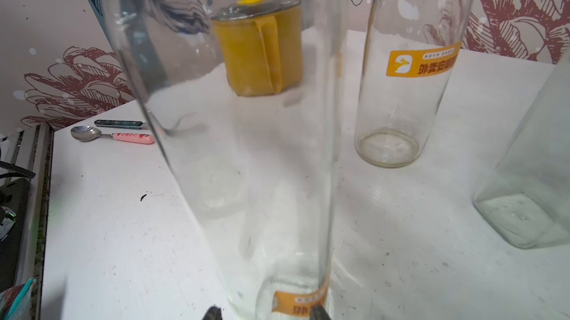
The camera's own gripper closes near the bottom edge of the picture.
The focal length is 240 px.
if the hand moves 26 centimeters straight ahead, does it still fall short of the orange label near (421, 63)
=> no
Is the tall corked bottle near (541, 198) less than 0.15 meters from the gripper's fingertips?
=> no
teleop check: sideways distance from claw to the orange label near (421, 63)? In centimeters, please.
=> right: 12.2
